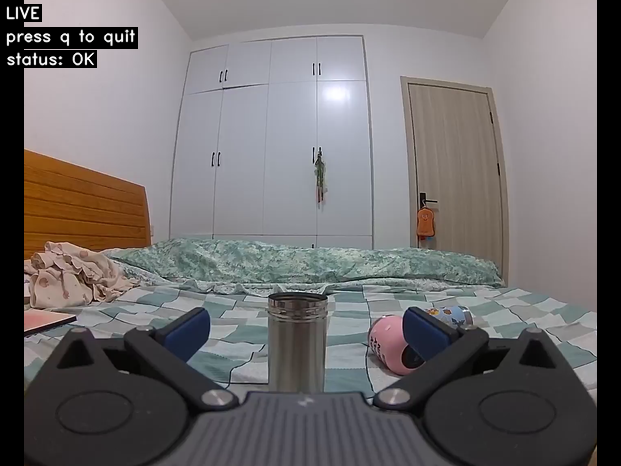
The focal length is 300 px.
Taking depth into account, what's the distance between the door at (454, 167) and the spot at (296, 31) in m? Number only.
1.98
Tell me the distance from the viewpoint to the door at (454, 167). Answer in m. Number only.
2.34
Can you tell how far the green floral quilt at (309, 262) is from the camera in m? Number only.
1.26
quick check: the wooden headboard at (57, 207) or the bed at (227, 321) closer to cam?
bed
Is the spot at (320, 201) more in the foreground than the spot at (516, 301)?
nope
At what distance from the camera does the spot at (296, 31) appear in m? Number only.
2.51
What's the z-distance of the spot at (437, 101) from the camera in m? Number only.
2.38
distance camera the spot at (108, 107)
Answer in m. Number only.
1.57
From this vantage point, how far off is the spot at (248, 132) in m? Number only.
2.50
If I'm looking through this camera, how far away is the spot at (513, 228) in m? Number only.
2.24
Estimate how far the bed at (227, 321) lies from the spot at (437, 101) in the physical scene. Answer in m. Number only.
2.55
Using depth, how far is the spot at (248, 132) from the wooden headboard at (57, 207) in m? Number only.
1.72
